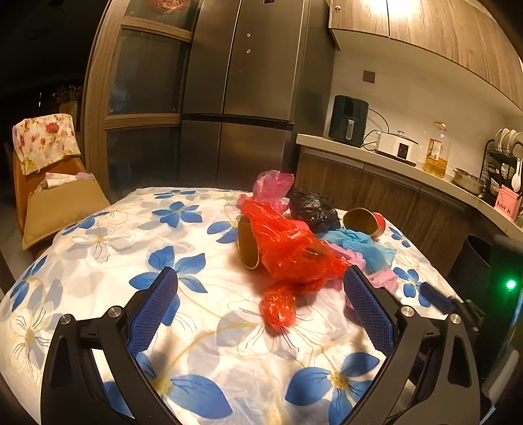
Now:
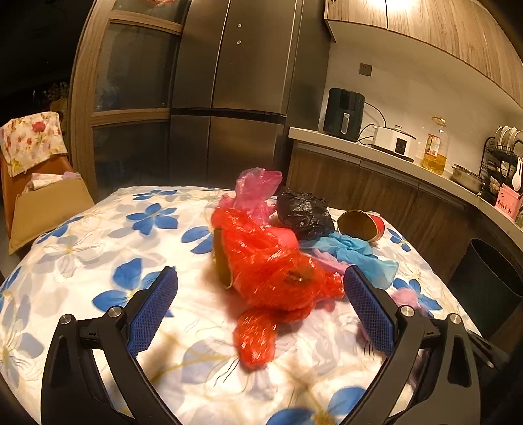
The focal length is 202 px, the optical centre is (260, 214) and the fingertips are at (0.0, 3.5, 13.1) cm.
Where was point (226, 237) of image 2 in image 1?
[254, 223]
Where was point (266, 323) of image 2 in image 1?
[288, 294]
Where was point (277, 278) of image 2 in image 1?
[297, 254]
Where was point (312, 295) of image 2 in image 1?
[325, 268]
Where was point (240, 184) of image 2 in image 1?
[260, 183]
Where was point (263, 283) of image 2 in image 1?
[286, 258]
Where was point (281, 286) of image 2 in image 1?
[300, 261]
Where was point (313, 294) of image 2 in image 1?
[325, 268]
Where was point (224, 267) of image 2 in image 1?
[250, 251]
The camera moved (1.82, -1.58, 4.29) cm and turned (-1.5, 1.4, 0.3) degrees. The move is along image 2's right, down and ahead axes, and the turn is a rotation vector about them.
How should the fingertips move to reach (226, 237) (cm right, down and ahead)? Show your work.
Same point in image 1: (254, 223)
Lens distortion: small
Corrected for the turn = (254, 223) rotated by (1.5, -1.4, -0.3) degrees = (249, 218)
Parallax in x = 249 - 226 = 23 px
Pixels from centre = 249 - 260 = -11 px
Depth = (focal length * move right - pixels from centre * move ahead) / parallax = (202 * 1.82 - (-11) * 4.29) / 23 = (367.64 - (-47.19)) / 23 = 414.83 / 23 = 18.0 cm
Right of the camera = (x - centre x) * depth / focal length = (226 - 260) * 18.0 / 202 = -3.0 cm
Down from the camera = (y - centre y) * depth / focal length = (237 - 214) * 18.0 / 202 = 2.0 cm
From the fingertips = (right, down, depth) - fingertips = (-3.0, 2.0, 18.0) - (0.0, 3.5, 13.1) = (-3.0, -1.5, 4.9) cm
Would the fingertips close on that exact spot? no
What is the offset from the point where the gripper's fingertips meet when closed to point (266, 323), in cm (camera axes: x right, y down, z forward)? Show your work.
Same point in image 1: (288, 294)
Lens distortion: too large to triangulate
Depth ≈ 14.8 cm
Right of the camera ≈ 0.5 cm
Down from the camera ≈ 8.9 cm
From the fingertips = (right, down, depth) - fingertips = (0.5, 8.9, 14.8) - (0.0, 3.5, 13.1) = (0.5, 5.4, 1.7) cm
Would the fingertips close on that exact spot? no
